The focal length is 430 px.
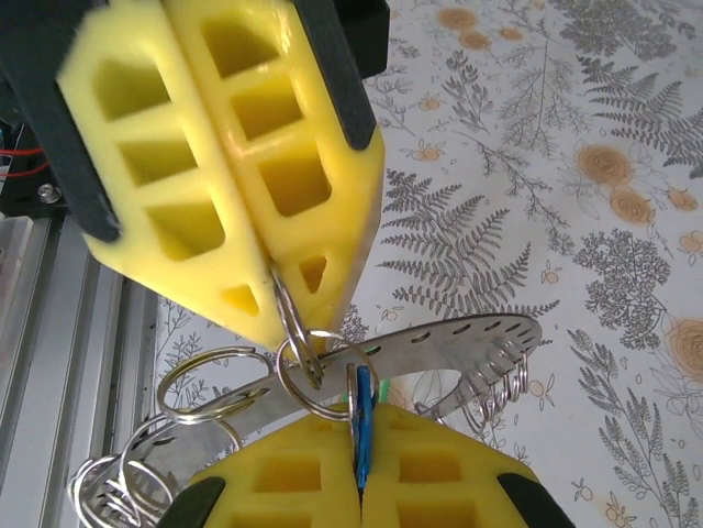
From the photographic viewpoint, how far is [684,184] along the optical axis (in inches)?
12.15

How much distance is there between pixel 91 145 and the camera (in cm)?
6.6

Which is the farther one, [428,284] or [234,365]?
[428,284]

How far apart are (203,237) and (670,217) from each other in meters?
0.328

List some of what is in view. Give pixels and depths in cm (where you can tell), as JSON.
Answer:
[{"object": "keyring", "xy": [288, 321]}, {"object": "slotted metal strip", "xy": [461, 336]}, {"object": "blue key", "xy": [365, 427], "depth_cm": 7.2}]

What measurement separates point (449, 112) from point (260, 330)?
1.049ft

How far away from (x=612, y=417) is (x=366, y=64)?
214 millimetres

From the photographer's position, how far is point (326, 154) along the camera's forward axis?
0.070m

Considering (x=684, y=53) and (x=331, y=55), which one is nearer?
(x=331, y=55)

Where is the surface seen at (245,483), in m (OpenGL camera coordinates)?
(-0.016, -0.032, -0.062)

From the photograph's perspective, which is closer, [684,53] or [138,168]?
[138,168]

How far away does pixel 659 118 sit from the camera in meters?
0.347

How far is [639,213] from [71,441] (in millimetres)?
373

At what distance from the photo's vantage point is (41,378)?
0.233m

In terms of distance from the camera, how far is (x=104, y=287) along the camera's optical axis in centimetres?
26.4

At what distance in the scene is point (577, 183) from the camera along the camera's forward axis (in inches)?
12.16

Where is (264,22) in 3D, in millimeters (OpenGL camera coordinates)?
(-15, 39, -68)

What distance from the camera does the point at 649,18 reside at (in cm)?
42.7
